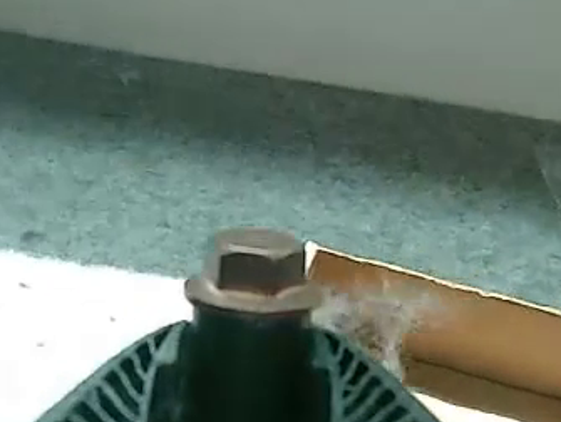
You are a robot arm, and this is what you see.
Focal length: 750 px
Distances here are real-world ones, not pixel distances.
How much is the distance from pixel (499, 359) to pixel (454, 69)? Close to 8.8in.
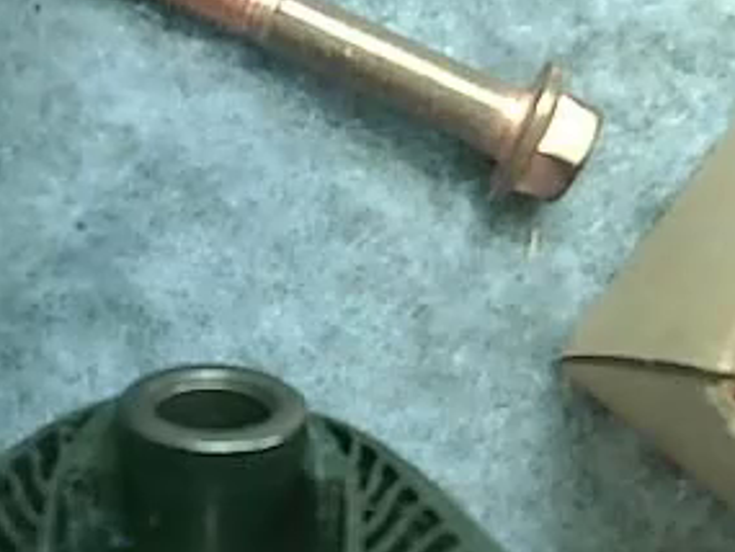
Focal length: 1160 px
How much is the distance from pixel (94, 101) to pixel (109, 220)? Close to 0.7in.
